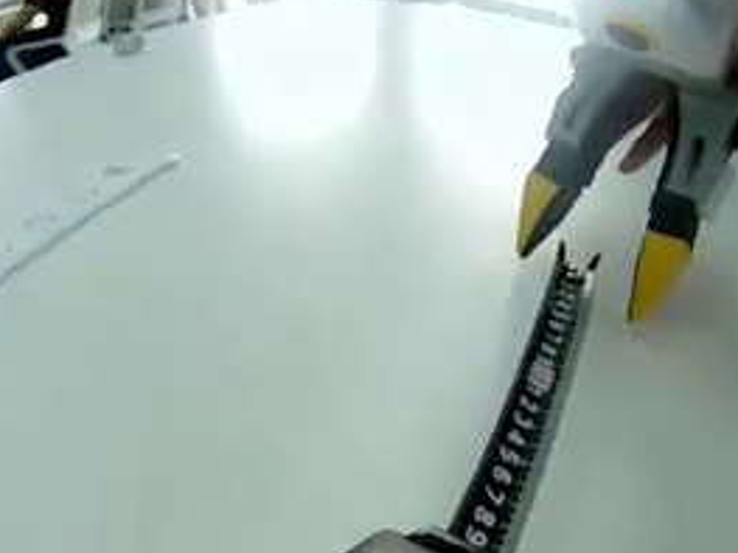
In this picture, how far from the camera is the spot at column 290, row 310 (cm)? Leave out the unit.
28.5
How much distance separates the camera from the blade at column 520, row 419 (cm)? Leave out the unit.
22.1
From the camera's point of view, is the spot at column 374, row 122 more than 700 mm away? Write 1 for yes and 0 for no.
0
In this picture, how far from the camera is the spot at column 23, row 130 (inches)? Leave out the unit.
22.4
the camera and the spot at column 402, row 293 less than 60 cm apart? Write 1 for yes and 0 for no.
1
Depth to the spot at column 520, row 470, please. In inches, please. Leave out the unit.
7.9
